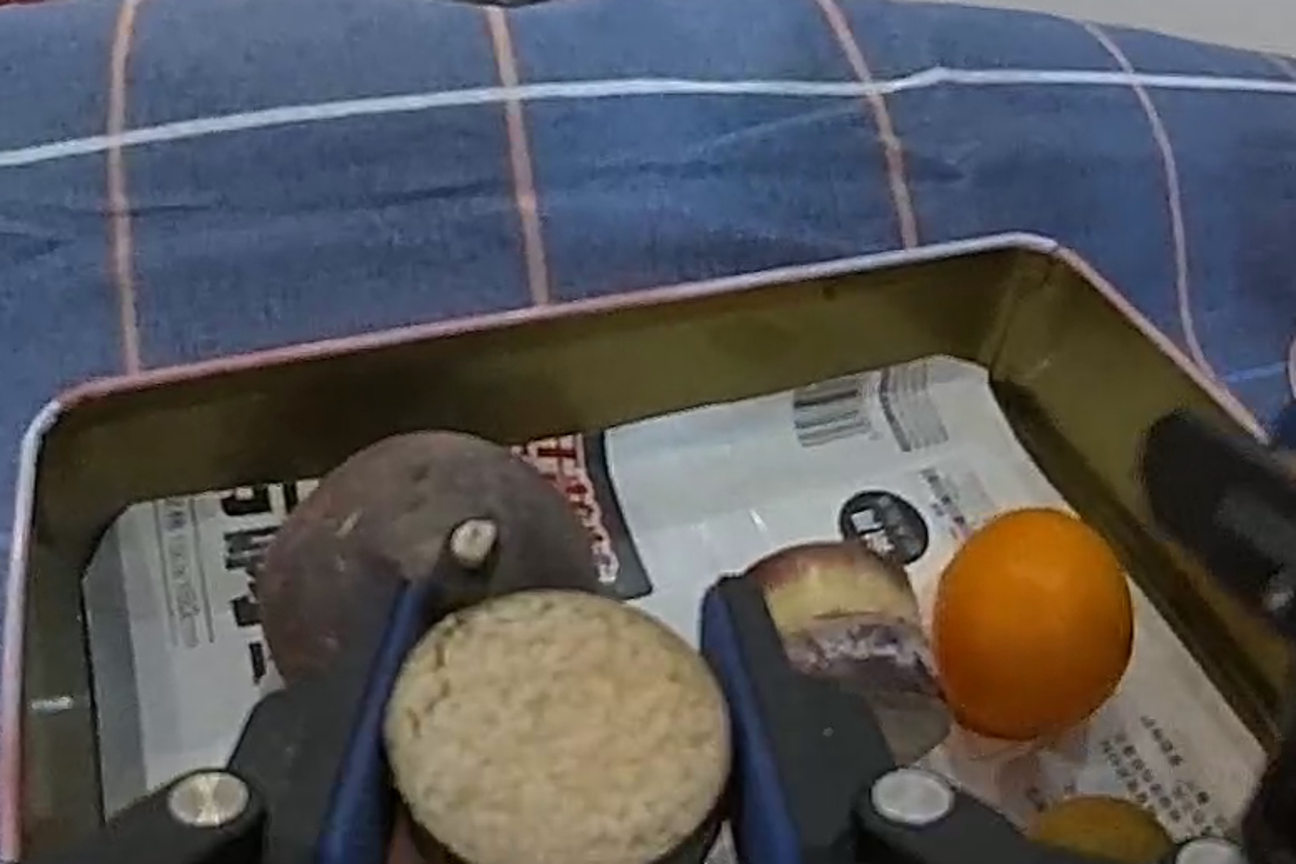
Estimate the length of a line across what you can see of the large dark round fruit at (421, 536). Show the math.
Actual size ≈ 4.7 cm
Opposite edges: (252, 590), (562, 493)
Size in the image = √((562 − 252)² + (590 − 493)²) = 325 px
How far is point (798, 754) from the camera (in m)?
0.083
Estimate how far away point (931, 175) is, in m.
0.235
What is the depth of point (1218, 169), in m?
0.249
